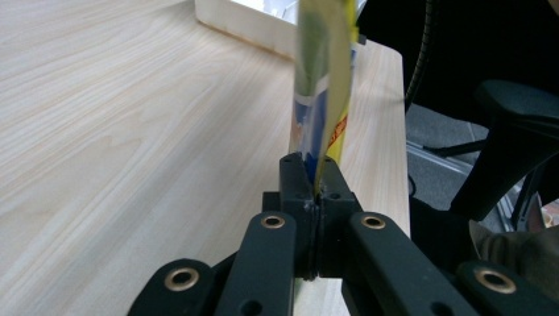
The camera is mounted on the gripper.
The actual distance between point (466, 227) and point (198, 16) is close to 475 millimetres.
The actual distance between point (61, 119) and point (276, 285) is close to 258 millimetres.
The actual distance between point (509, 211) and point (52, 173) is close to 1667 millimetres.
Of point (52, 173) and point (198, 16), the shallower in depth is point (52, 173).
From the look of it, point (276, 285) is 53 millimetres from the camera.
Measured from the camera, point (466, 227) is 384 millimetres away.
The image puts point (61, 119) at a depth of 232 millimetres.
